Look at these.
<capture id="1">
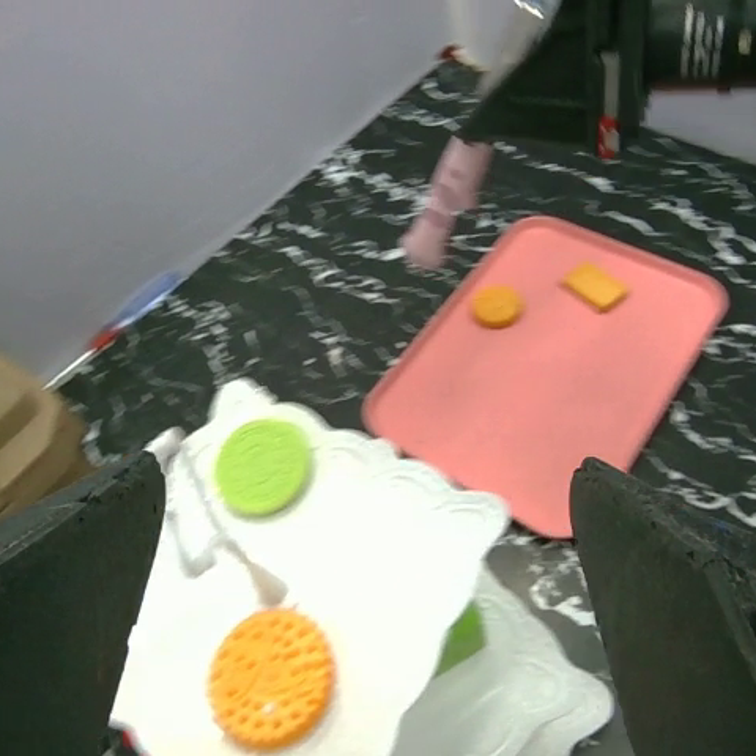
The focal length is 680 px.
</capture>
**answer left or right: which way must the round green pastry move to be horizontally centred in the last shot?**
right

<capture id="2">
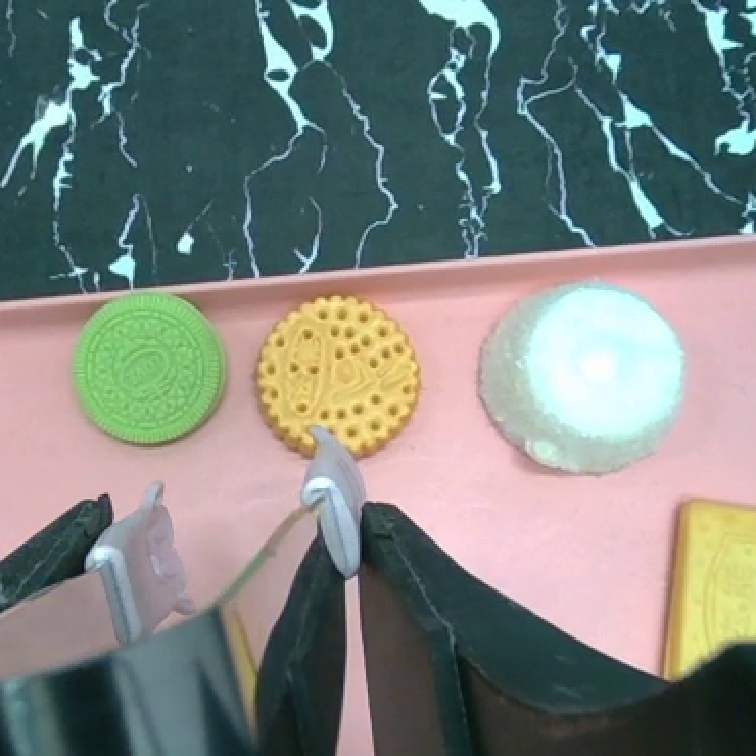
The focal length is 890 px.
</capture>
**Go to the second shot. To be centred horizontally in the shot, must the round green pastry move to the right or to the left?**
right

